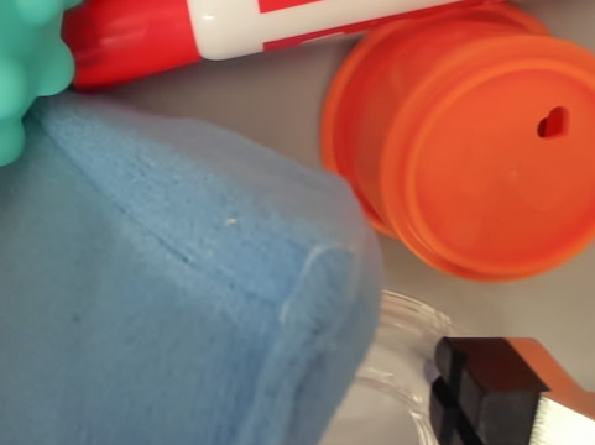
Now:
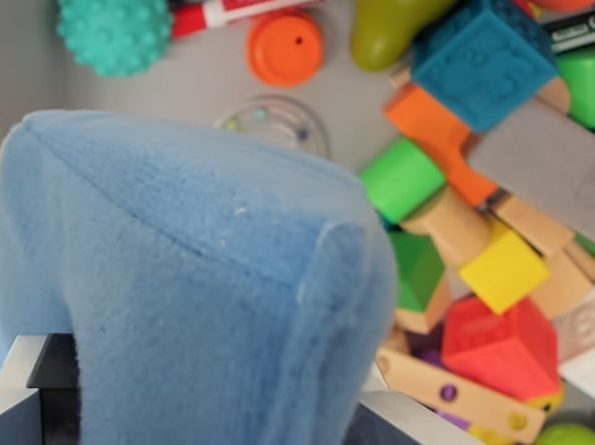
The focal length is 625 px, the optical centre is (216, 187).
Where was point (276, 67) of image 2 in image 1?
[452, 220]
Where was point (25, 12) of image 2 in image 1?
out of view
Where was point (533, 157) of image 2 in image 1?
out of view
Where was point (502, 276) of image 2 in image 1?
out of view
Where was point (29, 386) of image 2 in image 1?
on the gripper
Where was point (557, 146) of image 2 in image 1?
out of view
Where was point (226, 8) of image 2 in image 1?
out of view
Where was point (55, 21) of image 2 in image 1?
out of view
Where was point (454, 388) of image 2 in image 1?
out of view
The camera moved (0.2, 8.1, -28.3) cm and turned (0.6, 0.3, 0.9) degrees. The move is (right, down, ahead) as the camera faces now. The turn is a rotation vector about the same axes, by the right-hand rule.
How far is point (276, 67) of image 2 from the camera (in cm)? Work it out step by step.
In image 1: (452, 220)
Lens distortion: small
Without the rotation = (452, 220) rotated by (-0.6, -0.3, -0.9) degrees = (449, 223)
Shift in x = 449 - 276 = 173 px
Pixels from centre = 449 - 216 = 233 px
Depth = (focal length * move right - pixels from centre * move ahead) / shift = (625 * 0.2 - 233 * (-28.3)) / 173 = (125 - (-6593.9)) / 173 = 6718.9 / 173 = 38.8 cm
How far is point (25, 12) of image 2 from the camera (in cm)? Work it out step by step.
In image 1: out of view, so can't triangulate
Depth ≈ 34.4 cm
